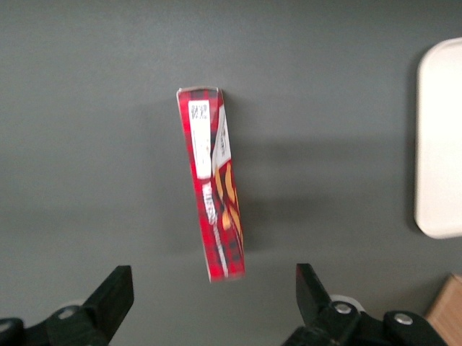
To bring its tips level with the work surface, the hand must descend 23.4 cm.
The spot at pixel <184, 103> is 10.6 cm above the work surface.
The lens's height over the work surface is 37.7 cm.
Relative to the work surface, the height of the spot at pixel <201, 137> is 10.9 cm.
